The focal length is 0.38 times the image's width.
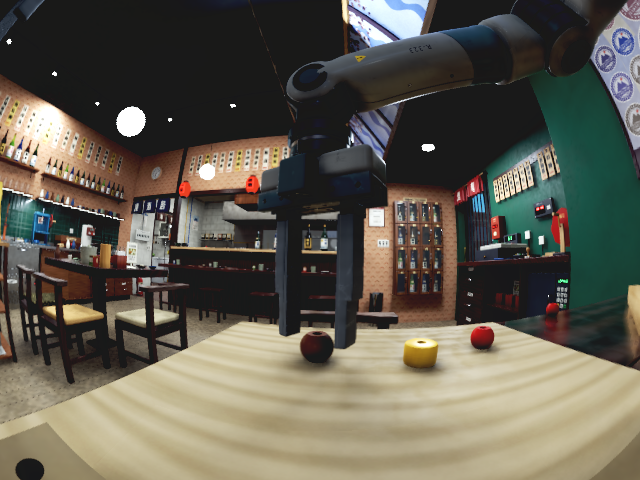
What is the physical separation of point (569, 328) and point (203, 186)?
465.4cm

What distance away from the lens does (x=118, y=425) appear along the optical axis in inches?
2.79

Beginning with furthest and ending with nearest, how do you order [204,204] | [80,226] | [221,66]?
[204,204]
[80,226]
[221,66]

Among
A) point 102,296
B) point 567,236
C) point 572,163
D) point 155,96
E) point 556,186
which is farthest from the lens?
point 155,96

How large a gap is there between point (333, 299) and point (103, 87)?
4316 millimetres

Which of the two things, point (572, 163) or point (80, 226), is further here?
point (80, 226)

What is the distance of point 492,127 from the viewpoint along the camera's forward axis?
5.810ft

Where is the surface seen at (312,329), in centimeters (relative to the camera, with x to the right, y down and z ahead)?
(-1.1, 13.2, 34.3)

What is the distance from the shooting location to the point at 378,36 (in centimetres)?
134.2

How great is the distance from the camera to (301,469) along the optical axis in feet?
0.246

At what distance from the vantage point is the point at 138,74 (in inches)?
76.31

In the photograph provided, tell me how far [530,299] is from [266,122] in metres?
3.961

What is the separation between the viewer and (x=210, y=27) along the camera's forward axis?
5.128ft

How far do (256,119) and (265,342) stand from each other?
3.825 meters

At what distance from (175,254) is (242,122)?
2598mm

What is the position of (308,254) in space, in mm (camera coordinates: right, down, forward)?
(-174, 219, 3671)

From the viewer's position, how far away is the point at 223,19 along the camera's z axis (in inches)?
58.92

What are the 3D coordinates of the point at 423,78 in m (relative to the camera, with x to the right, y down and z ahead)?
(0.108, -0.169, 0.200)

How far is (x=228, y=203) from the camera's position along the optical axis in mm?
6242

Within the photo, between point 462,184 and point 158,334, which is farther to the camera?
point 462,184

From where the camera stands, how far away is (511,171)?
6.327 ft

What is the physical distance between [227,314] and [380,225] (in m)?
2.789

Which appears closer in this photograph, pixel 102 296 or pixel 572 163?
pixel 572 163
